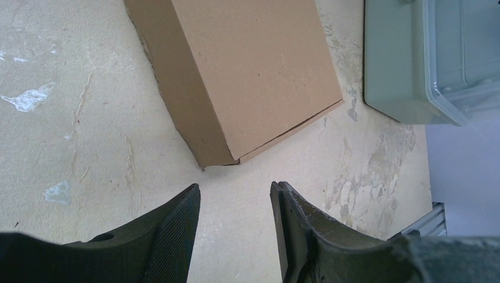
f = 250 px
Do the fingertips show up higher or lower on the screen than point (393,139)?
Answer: lower
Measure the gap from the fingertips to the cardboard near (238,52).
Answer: 12.5 cm
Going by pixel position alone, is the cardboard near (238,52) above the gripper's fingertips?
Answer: yes
